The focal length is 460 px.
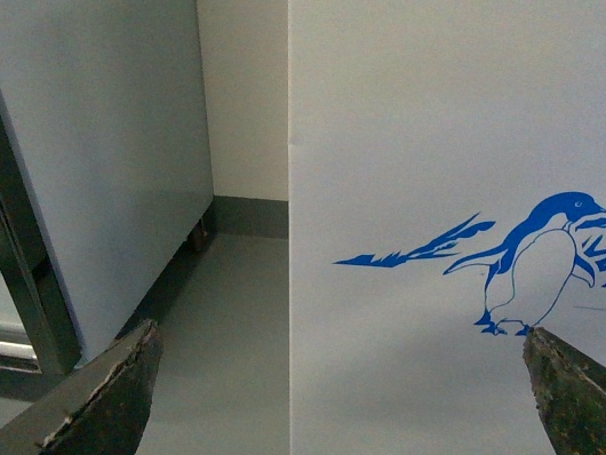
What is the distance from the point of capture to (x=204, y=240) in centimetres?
116.4

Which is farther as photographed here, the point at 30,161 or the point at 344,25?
the point at 30,161

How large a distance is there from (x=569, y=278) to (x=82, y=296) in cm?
58.4

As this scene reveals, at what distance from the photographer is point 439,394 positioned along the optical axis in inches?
16.72

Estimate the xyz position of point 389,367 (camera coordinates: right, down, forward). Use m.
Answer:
(0.080, 0.129, 0.416)

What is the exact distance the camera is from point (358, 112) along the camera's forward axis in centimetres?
30.7

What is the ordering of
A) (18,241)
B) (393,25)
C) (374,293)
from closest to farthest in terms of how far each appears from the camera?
(393,25), (374,293), (18,241)

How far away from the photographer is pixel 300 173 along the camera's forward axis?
1.100 feet

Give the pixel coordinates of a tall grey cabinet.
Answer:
[96,135]

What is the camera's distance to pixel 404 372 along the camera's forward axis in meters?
0.42

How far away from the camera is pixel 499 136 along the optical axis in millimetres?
300

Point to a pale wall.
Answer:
[238,78]

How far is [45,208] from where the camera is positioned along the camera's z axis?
535 millimetres

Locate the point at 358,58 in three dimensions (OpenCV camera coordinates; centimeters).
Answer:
(3.5, -10.6, 29.0)

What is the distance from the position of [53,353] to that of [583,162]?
2.054 ft

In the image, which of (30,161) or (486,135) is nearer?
(486,135)

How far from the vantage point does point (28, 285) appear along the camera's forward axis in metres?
0.53

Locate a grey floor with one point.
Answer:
(223, 364)

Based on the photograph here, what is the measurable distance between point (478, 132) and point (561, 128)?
0.168 feet
